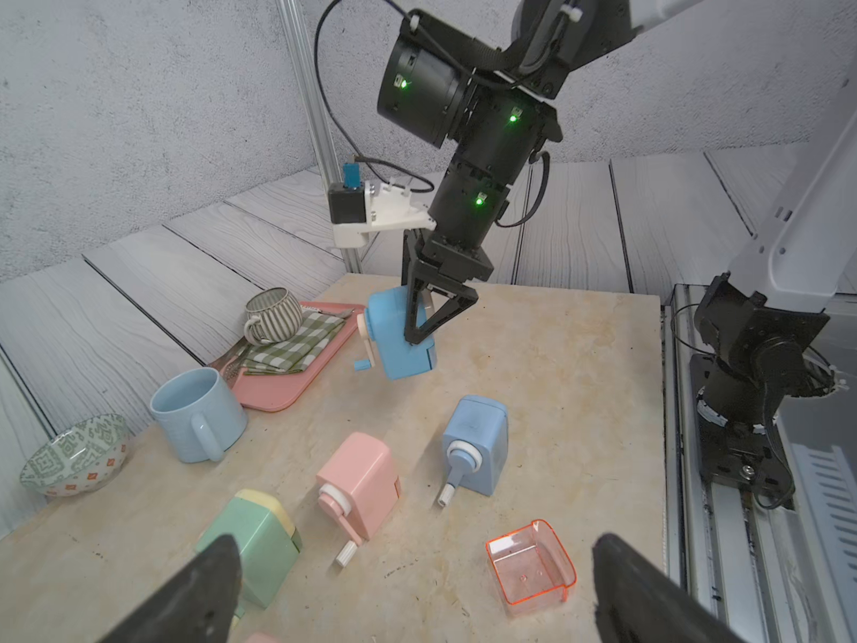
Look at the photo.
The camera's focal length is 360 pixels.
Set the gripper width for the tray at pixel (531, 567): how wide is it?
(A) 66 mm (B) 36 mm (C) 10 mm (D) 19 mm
A
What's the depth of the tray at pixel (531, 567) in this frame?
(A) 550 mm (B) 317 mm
B
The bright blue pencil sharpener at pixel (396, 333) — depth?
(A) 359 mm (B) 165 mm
A
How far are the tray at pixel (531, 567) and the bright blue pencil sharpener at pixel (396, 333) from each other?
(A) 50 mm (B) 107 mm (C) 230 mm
C
